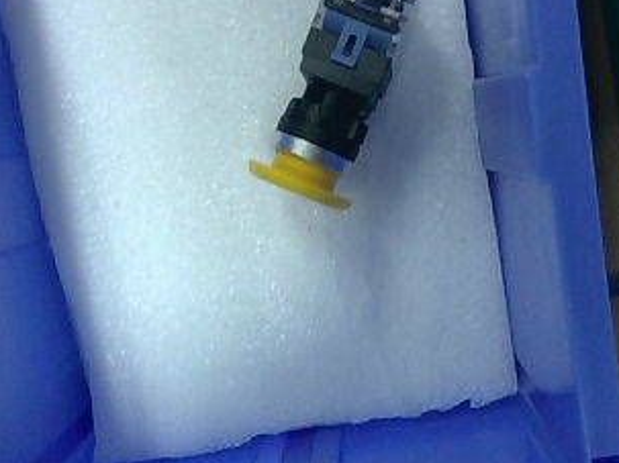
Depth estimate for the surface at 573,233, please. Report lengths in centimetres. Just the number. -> 24.5
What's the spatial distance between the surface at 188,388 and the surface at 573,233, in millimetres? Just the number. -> 174
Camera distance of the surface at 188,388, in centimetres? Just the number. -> 36.1
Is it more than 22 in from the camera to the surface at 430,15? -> No.
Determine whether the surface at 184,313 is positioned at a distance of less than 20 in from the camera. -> Yes.
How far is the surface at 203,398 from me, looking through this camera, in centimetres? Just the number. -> 36.1
